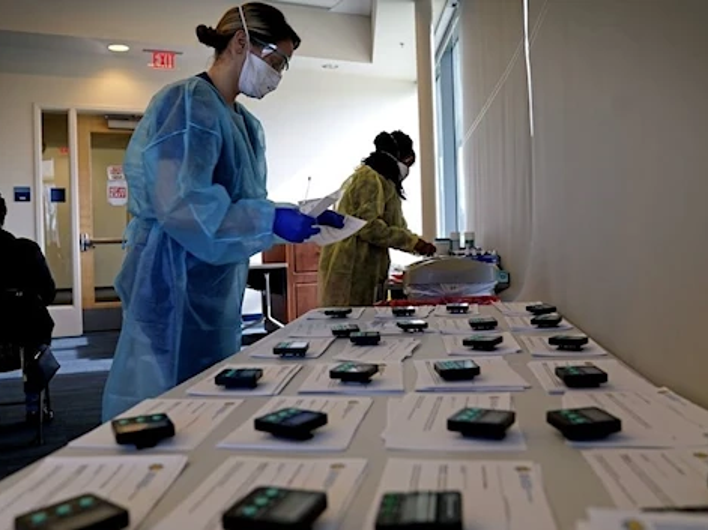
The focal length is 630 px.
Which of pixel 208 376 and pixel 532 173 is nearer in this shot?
pixel 208 376

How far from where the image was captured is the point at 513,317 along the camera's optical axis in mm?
1460

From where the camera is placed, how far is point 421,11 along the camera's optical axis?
13.8 ft

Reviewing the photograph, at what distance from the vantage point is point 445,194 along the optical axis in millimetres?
4833

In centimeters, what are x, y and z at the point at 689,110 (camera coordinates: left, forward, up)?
(-41, 76, 19)

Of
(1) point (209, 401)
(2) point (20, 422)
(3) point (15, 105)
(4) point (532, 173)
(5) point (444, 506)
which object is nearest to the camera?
(5) point (444, 506)

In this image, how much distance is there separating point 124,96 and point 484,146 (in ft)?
13.7

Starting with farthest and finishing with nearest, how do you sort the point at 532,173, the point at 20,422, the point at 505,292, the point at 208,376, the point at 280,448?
1. the point at 20,422
2. the point at 505,292
3. the point at 532,173
4. the point at 208,376
5. the point at 280,448

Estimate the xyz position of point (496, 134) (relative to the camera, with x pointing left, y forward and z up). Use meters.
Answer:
(-0.57, 2.50, 0.52)

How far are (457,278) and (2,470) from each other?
5.96 feet

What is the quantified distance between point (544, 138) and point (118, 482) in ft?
4.77

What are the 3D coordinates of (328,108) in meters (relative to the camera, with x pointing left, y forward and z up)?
(0.25, 6.19, 1.53)

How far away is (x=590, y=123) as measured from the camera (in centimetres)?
123

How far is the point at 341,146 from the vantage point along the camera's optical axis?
6.23 metres

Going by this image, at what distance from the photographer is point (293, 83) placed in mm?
6096

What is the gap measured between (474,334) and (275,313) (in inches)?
166

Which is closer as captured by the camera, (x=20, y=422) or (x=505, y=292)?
(x=505, y=292)

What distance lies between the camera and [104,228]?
612 cm

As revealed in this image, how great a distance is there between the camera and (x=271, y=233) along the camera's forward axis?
1.35 metres

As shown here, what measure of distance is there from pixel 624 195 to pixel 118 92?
5657mm

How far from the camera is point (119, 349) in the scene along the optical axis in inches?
52.7

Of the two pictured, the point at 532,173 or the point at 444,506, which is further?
the point at 532,173

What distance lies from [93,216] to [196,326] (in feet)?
17.0
